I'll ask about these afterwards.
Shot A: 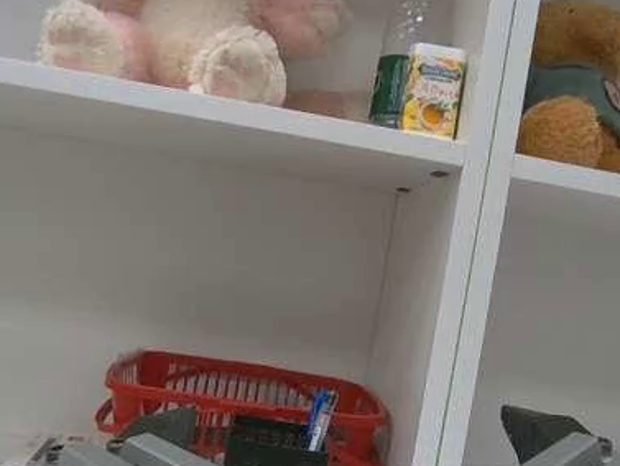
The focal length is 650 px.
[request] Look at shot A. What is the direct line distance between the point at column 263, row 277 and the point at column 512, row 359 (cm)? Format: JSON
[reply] {"estimate_cm": 30.2}
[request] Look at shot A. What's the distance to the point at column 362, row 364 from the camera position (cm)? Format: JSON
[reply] {"estimate_cm": 71.9}
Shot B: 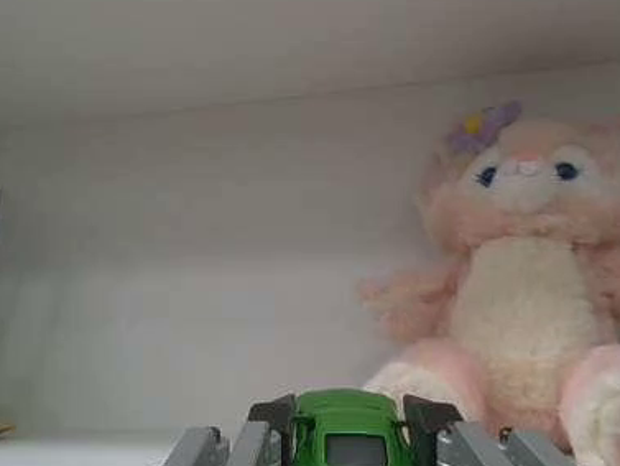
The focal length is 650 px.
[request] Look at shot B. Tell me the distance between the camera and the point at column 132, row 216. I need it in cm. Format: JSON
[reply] {"estimate_cm": 66.8}
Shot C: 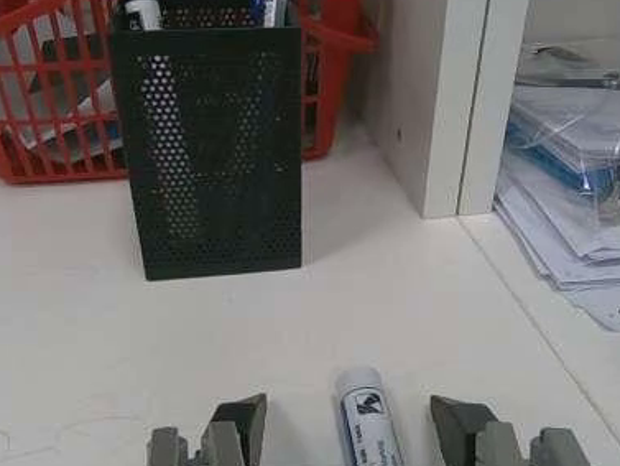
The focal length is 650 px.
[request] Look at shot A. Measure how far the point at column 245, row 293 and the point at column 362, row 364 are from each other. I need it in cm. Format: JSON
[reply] {"estimate_cm": 15.3}
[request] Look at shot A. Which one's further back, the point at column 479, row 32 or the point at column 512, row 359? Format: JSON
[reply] {"estimate": "point at column 512, row 359"}
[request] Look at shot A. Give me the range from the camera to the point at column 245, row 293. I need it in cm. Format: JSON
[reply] {"estimate_cm": 70.9}
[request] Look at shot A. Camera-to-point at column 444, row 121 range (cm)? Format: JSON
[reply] {"estimate_cm": 51.9}
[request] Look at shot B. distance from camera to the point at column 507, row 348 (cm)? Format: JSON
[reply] {"estimate_cm": 42.3}
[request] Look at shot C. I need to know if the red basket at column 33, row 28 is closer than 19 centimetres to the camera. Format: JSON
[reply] {"estimate": false}
